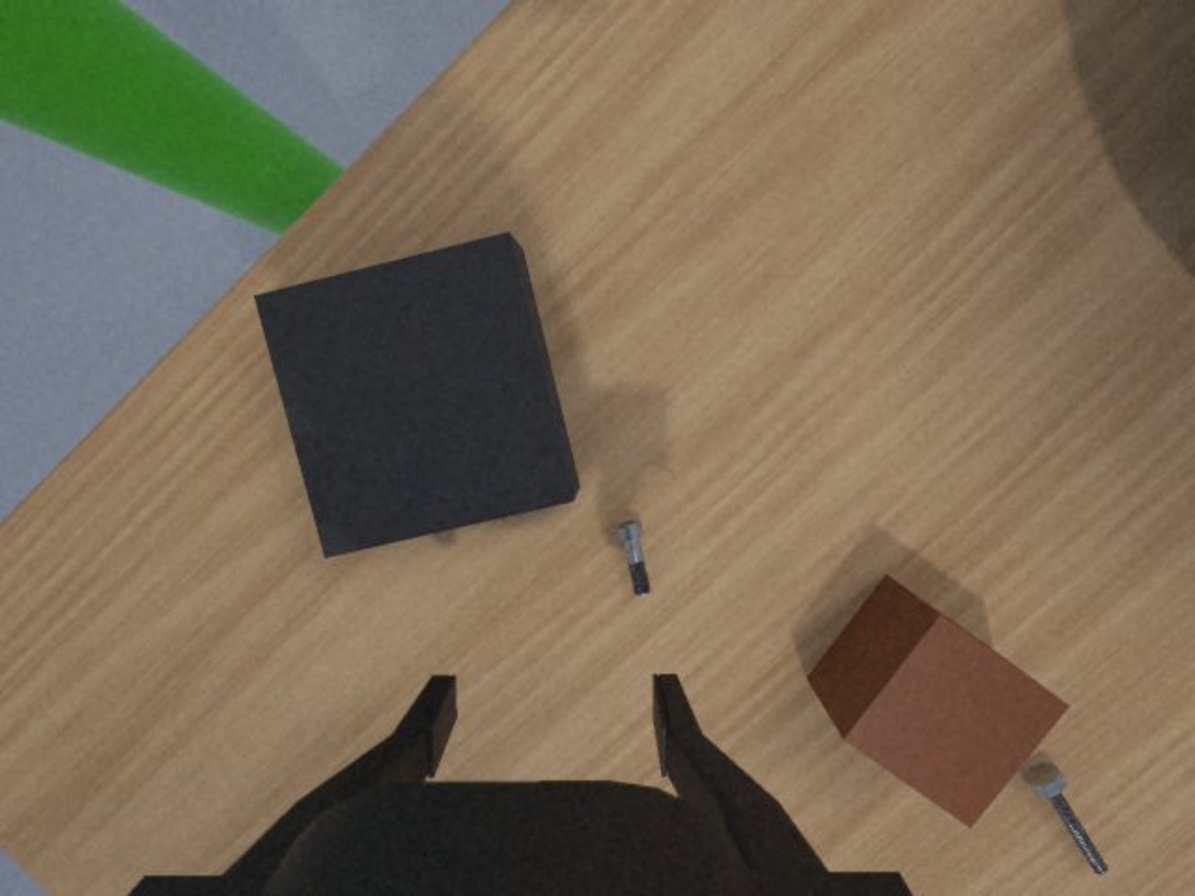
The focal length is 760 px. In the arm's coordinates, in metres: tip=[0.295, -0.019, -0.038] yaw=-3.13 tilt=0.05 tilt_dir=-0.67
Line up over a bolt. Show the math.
Bolt: pixel (633, 553)
Going straight down, the gripper lands at: (573, 609)
Error right in the image ≈ 0.017 m
Error up in the image ≈ 0.018 m
Image right, in the arm's axes = (cos(yaw), sin(yaw)) = (cos(-3.13), sin(-3.13)) = (-1.000, -0.012)
Image up, in the arm's axes = (-sin(yaw), cos(yaw)) = (0.012, -1.000)
Move = error right × image right + error up × image up = 0.017 × (-1.000, -0.012) + 0.018 × (0.012, -1.000) = (-0.017, -0.018) m
New position = tip + move = (0.295, -0.019) + (-0.017, -0.018) = (0.278, -0.037) m
Length of the move = √((-0.017)² + (-0.018)²) = 0.025 m
Lined up already (within 0.02 m)? 0.025 ≥ 0.02, so no
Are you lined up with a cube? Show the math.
Cube: pixel (932, 700)
Going straight down, the gripper lands at: (573, 609)
Error right in the image ≈ 0.088 m
Error up in the image ≈ -0.011 m
Image right, in the arm's axes = (cos(yaw), sin(yaw)) = (cos(-3.13), sin(-3.13)) = (-1.000, -0.012)
Image up, in the arm's axes = (-sin(yaw), cos(yaw)) = (0.012, -1.000)
Move = error right × image right + error up × image up = 0.088 × (-1.000, -0.012) + (-0.011) × (0.012, -1.000) = (-0.088, 0.010) m
New position = tip + move = (0.295, -0.019) + (-0.088, 0.010) = (0.207, -0.009) m
Length of the move = √((-0.088)² + 0.010²) = 0.089 m
Lined up (within 0.02 m)? 0.089 ≥ 0.02, so no
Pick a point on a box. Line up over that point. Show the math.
Box: pixel (419, 394)
Going straight down, the gripper lands at: (573, 609)
Error right in the image ≈ -0.035 m
Error up in the image ≈ 0.062 m
Image right, in the arm's axes = (cos(yaw), sin(yaw)) = (cos(-3.13), sin(-3.13)) = (-1.000, -0.012)
Image up, in the arm's axes = (-sin(yaw), cos(yaw)) = (0.012, -1.000)
Move = error right × image right + error up × image up = -0.035 × (-1.000, -0.012) + 0.062 × (0.012, -1.000) = (0.036, -0.062) m
New position = tip + move = (0.295, -0.019) + (0.036, -0.062) = (0.331, -0.081) m
Length of the move = √(0.036² + (-0.062)²) = 0.072 m
Lined up already (within 0.02 m)? 0.072 ≥ 0.02, so no
